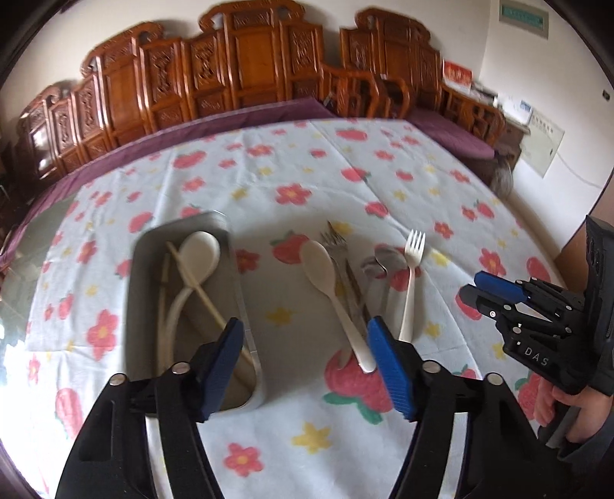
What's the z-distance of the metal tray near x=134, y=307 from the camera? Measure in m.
0.189
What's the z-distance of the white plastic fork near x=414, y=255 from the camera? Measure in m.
0.283
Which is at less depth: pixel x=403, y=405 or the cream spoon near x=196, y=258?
pixel x=403, y=405
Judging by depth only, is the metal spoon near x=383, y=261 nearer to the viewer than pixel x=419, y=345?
Nope
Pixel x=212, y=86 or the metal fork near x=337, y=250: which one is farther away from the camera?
pixel x=212, y=86
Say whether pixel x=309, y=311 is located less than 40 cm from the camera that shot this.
Yep
